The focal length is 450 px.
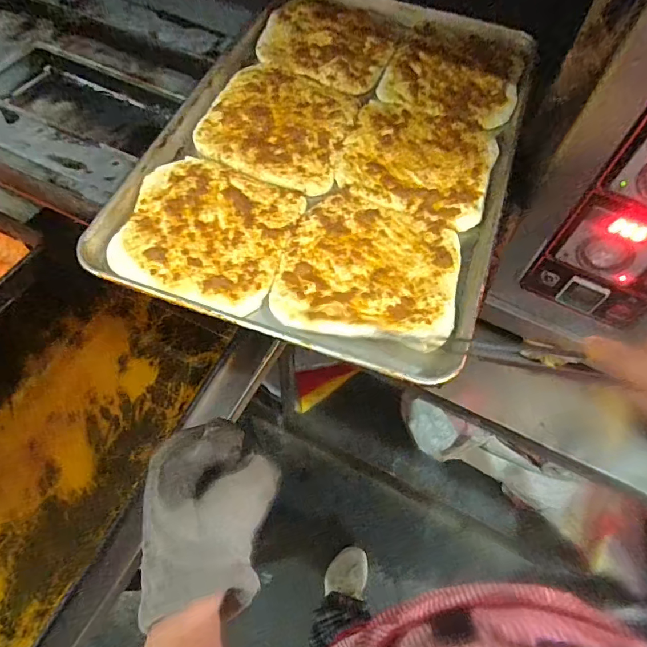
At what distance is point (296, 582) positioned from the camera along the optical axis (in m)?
1.20

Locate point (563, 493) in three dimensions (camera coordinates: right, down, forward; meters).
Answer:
(0.559, 0.396, 1.029)

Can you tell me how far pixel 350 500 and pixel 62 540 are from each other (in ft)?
2.91

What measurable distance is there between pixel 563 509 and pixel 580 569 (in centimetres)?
14.0

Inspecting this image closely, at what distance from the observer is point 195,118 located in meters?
0.59

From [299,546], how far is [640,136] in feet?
3.90

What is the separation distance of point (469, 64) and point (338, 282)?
1.405 feet

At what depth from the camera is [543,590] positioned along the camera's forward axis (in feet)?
1.39

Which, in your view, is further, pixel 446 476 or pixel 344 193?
pixel 446 476

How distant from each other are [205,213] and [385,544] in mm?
1084

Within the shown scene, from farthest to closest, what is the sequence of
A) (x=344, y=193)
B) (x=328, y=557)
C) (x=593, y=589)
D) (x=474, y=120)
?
1. (x=328, y=557)
2. (x=593, y=589)
3. (x=474, y=120)
4. (x=344, y=193)

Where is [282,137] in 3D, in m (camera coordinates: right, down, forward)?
(-0.052, -0.233, 0.585)

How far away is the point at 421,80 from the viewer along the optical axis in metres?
0.65

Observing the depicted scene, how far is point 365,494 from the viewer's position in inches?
51.10

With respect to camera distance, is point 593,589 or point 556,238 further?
point 593,589

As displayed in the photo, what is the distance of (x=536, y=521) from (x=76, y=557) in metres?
0.99

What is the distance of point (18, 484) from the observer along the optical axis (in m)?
0.56

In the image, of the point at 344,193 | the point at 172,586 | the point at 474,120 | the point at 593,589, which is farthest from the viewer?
the point at 593,589

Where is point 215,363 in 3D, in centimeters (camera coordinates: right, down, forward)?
(-15.9, 5.9, 65.9)

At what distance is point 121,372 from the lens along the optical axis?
64.1 centimetres

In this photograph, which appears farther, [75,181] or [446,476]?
[446,476]

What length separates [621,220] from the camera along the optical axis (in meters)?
0.51

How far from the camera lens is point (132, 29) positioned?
28.84 inches
